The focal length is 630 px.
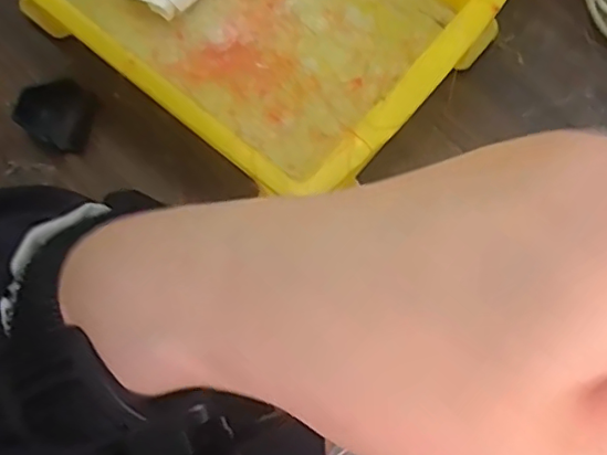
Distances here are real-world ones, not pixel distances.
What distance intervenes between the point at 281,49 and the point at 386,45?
0.06 metres

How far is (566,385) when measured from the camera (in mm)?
106

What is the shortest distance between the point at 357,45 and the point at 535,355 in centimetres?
28.7

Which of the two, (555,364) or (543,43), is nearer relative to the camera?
(555,364)

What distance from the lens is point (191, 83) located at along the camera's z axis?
1.194 ft

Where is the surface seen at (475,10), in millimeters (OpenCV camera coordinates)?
(81, -102, 282)

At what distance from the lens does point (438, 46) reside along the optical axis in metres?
0.28

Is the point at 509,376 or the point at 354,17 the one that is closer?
the point at 509,376

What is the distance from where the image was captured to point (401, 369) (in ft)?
0.38

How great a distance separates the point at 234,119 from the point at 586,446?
0.895 ft

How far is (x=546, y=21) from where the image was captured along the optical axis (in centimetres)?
35.9

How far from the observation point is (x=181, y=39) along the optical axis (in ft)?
1.21

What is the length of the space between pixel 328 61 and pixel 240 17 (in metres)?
0.06

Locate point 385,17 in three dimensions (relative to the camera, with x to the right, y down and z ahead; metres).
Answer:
(0.049, -0.127, 0.369)

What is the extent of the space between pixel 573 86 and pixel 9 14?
13.52 inches

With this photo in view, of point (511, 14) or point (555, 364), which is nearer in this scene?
point (555, 364)

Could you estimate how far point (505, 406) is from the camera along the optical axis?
0.358 feet

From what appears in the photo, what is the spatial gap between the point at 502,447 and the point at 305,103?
0.27m

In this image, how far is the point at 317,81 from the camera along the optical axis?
35.3 cm

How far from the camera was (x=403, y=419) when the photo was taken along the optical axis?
0.399 feet

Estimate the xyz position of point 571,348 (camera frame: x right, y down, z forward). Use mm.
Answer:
(45, 20, 103)
